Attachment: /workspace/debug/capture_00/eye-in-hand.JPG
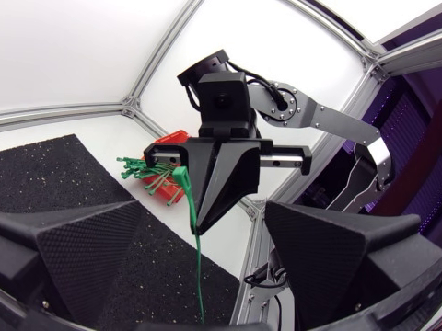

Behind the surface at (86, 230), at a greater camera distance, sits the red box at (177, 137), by 60.3 centimeters.
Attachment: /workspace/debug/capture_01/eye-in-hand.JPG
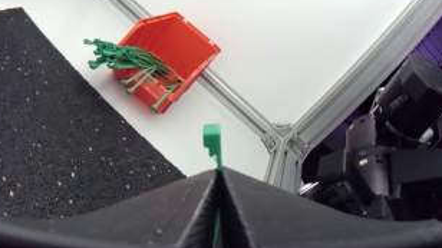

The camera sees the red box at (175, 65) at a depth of 74.6 centimeters.
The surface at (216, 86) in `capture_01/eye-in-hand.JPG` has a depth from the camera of 85.1 centimeters.
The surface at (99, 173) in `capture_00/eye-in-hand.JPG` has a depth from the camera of 44.5 centimeters.
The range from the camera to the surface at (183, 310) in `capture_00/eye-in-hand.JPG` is 31.2 centimeters.
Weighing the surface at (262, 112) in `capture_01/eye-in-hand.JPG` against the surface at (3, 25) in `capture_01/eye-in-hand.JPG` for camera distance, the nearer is the surface at (3, 25) in `capture_01/eye-in-hand.JPG`.
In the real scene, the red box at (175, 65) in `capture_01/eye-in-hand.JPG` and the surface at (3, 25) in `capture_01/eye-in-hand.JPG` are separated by 40.1 centimeters, point to point.
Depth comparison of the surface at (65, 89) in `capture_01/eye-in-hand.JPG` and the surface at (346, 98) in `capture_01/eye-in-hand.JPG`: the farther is the surface at (346, 98) in `capture_01/eye-in-hand.JPG`.
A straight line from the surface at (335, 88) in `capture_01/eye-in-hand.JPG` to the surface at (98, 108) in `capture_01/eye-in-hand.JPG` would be 55.8 centimeters long.
